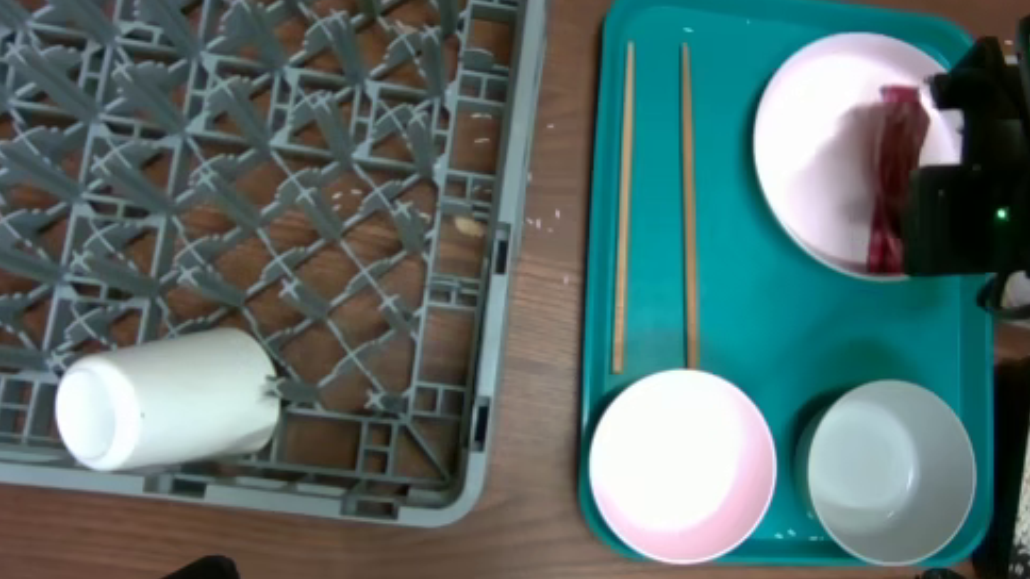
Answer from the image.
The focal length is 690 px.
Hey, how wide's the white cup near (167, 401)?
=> 6.4 cm
